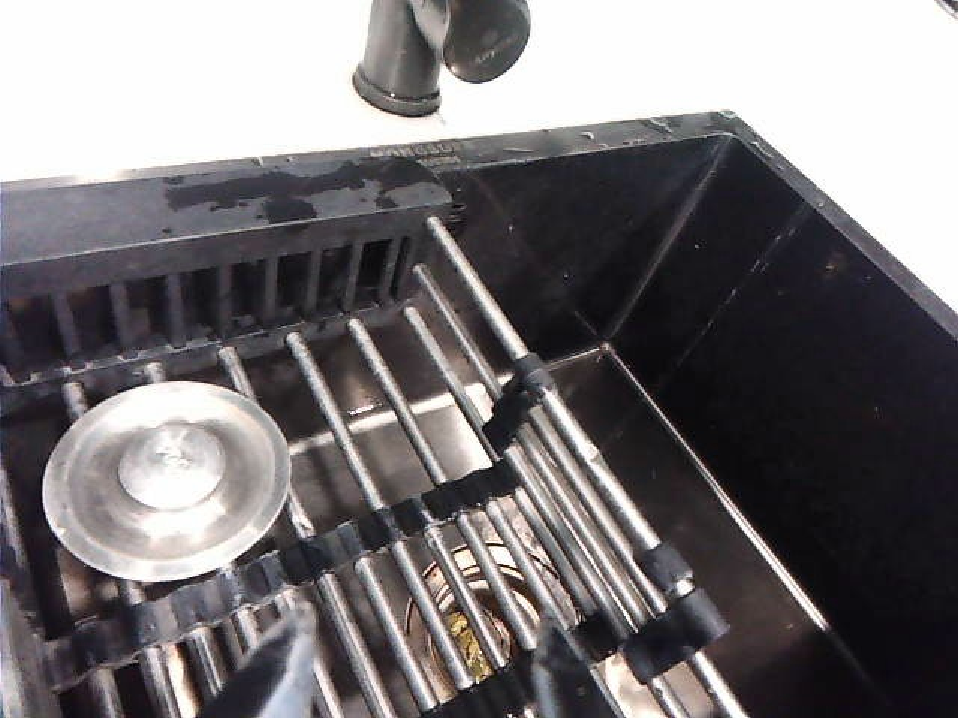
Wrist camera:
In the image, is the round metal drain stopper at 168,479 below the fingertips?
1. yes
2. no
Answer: 2
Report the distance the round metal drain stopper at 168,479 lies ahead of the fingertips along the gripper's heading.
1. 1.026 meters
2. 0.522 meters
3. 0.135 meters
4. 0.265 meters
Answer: 3
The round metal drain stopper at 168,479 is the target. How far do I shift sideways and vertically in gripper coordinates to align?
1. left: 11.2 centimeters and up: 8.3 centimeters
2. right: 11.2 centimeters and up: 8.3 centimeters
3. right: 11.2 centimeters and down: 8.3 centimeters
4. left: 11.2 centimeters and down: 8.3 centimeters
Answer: 4
